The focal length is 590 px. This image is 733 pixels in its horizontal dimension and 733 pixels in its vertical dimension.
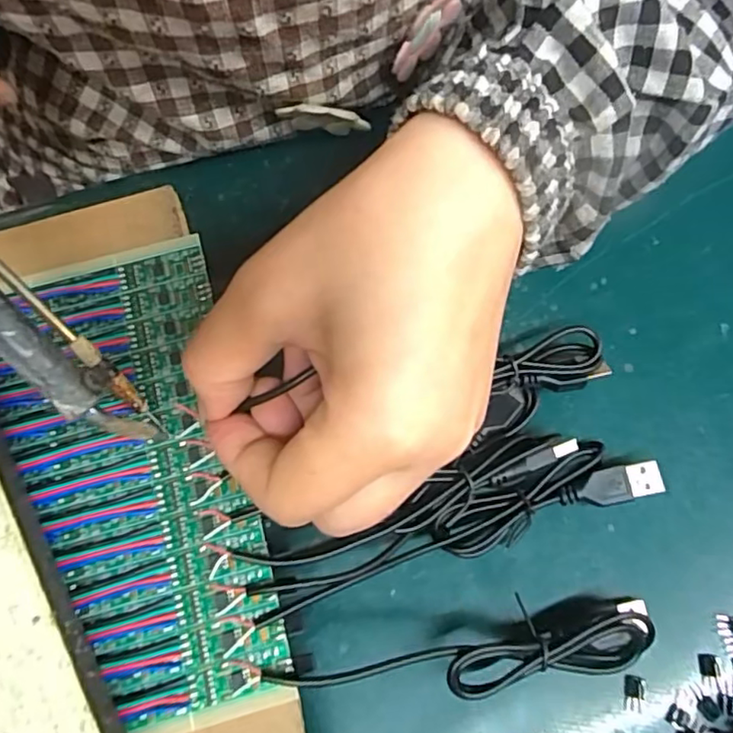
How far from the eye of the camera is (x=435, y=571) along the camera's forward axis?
0.226 m

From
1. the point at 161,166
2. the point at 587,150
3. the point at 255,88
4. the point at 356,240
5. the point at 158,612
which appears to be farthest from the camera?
the point at 161,166

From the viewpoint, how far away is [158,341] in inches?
8.50

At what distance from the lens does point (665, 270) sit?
0.262 m

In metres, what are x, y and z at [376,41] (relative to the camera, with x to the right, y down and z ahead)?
(0.004, -0.122, 0.220)

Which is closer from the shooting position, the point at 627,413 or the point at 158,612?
the point at 158,612

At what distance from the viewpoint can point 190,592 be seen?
0.191 meters

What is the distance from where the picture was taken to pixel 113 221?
23.0 cm

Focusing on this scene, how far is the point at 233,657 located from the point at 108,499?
0.067 m

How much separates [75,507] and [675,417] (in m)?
0.232

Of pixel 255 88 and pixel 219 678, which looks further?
pixel 255 88

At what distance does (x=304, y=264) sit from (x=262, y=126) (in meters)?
0.133

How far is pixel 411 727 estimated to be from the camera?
0.689 feet

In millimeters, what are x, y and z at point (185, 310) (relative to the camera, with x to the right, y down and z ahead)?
(-67, -21, 219)

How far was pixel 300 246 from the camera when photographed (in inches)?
6.10

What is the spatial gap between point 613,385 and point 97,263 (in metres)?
0.213

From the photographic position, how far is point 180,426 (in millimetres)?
207

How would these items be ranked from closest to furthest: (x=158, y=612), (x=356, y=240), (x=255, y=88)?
(x=356, y=240) < (x=158, y=612) < (x=255, y=88)

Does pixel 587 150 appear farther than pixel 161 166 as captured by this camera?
No

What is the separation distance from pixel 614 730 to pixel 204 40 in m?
0.275

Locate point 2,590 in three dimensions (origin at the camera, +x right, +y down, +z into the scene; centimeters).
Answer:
(-10.5, 6.5, 17.0)

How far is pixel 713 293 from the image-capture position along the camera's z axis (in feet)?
0.851

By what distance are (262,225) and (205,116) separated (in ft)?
0.167
